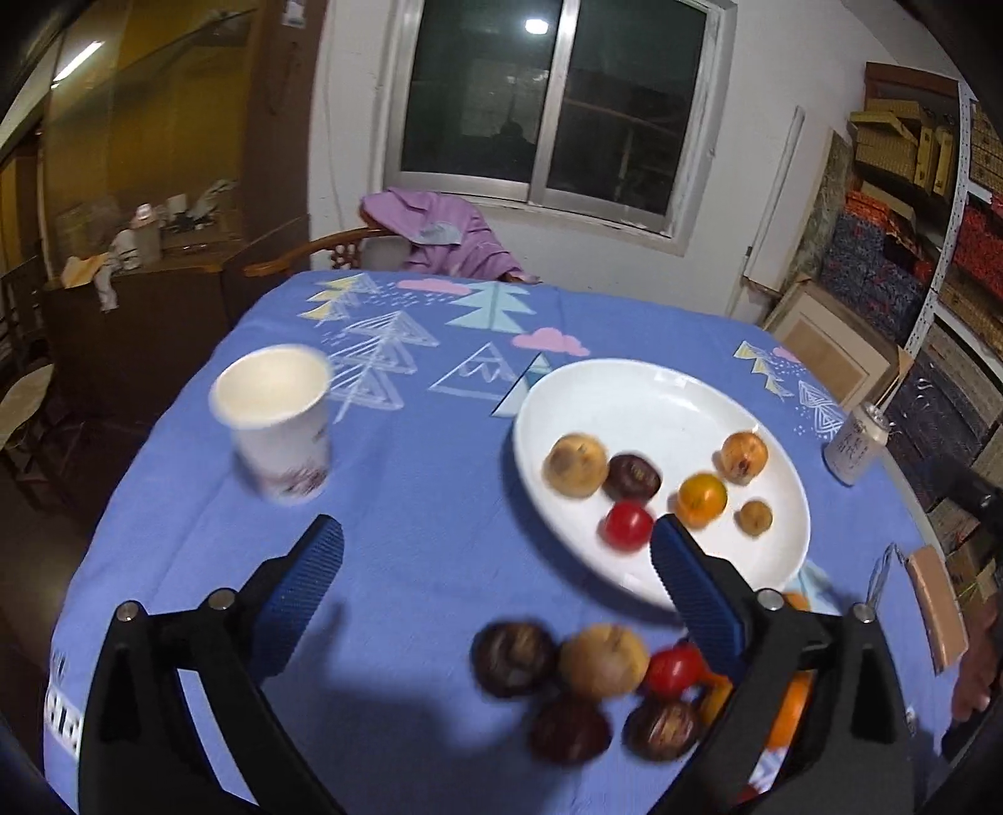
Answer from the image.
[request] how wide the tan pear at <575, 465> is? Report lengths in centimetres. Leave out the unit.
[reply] 4
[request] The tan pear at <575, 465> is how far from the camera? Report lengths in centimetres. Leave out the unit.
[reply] 24
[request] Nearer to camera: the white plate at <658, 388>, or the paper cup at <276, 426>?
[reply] paper cup
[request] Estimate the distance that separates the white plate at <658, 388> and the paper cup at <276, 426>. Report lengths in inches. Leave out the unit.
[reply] 13
